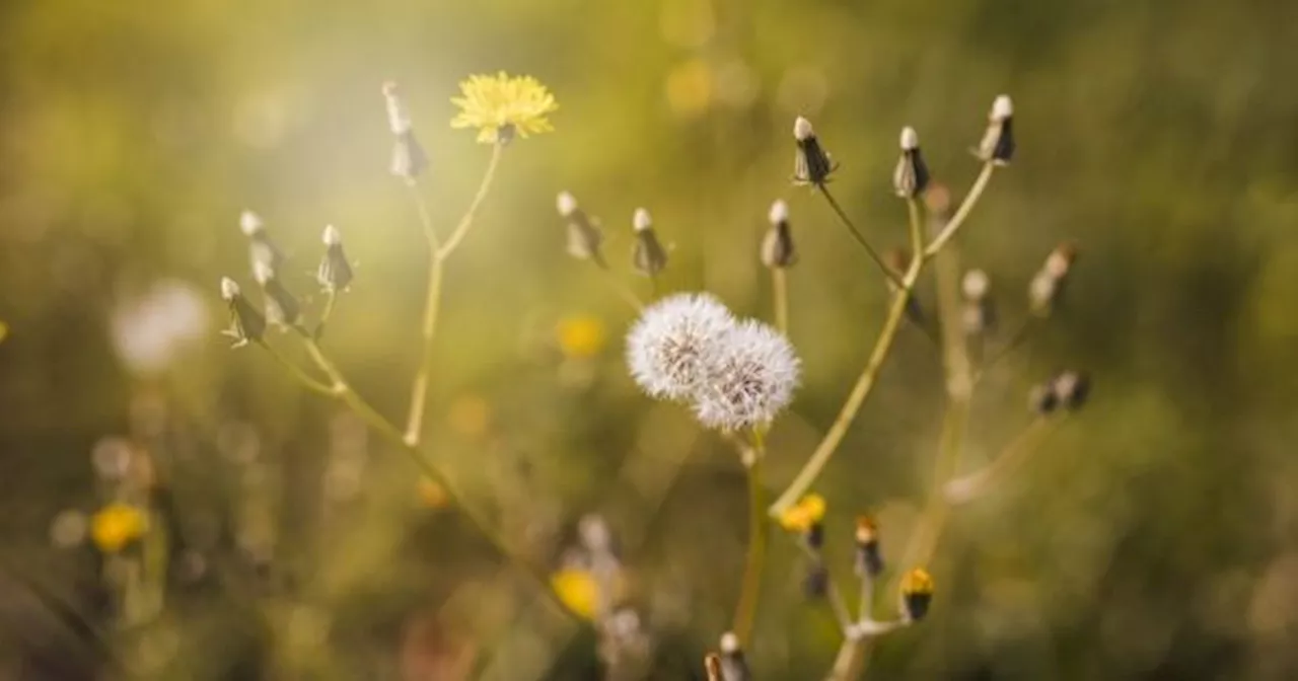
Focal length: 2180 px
how long is the small yellow flower in background at [504, 106]
=> 0.7 inches
How wide is the curved stem at [753, 546], for grasping purposes?
=> 0.1 inches
Give me the direct distance from the dandelion seed puff at [676, 344] to the curved stem at [753, 546].
=> 2.1 inches
Distance of the dandelion seed puff at [676, 344] from the lens?
=> 14.1 inches
